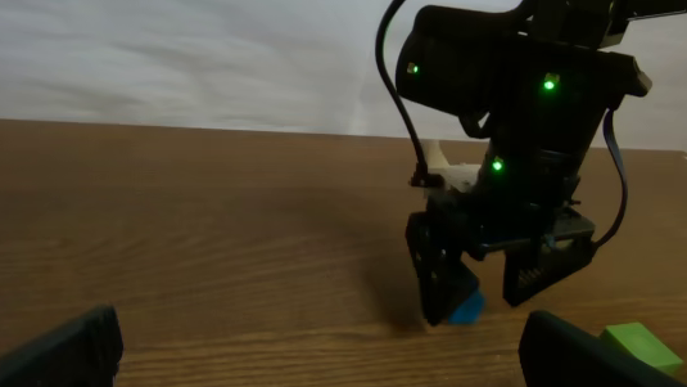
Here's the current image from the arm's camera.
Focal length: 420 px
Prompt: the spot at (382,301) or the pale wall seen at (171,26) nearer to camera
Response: The spot at (382,301), it seems.

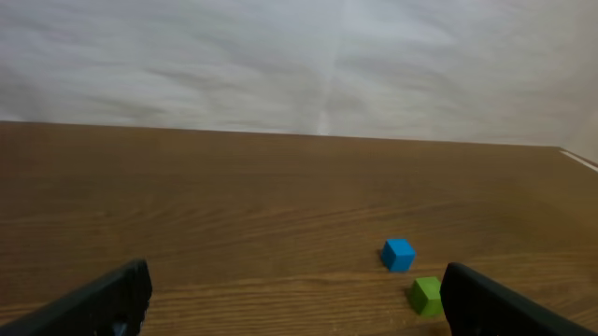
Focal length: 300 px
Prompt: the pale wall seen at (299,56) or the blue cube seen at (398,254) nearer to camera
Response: The blue cube, it seems.

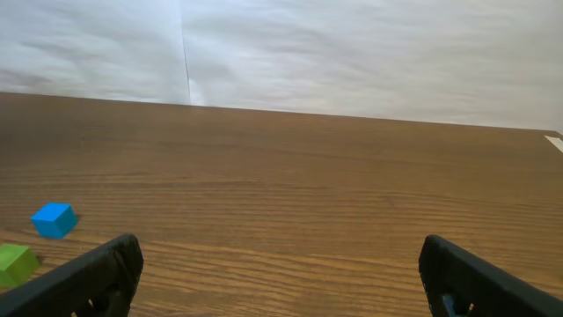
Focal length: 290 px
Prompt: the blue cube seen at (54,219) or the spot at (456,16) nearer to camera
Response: The blue cube seen at (54,219), it seems.

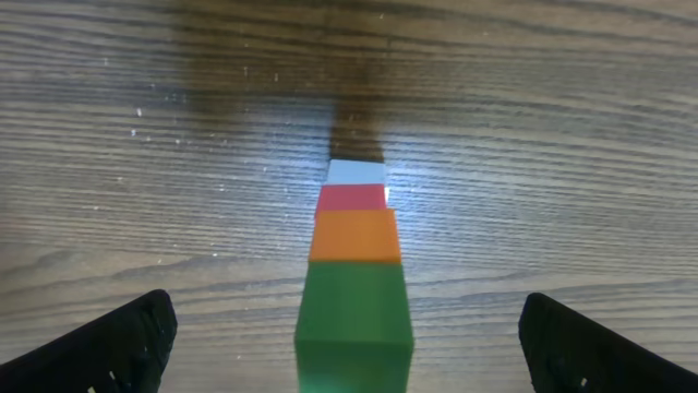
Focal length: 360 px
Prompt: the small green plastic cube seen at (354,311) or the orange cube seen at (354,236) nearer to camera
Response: The small green plastic cube, it seems.

